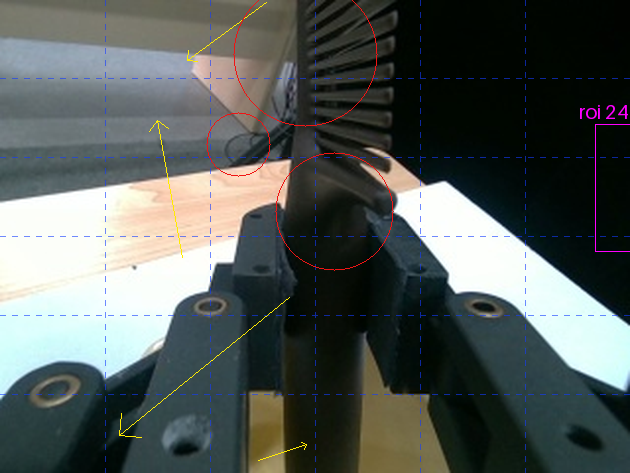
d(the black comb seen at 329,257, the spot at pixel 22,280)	23.4 centimeters
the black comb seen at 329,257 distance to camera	9.4 centimeters
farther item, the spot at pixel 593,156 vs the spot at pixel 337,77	The spot at pixel 593,156
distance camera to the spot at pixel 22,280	24.2 centimeters
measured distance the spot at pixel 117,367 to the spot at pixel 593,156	110.3 centimeters
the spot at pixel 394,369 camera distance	8.6 centimeters
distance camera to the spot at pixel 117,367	21.0 centimeters
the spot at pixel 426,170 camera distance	128.2 centimeters
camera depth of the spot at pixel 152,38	133.3 centimeters
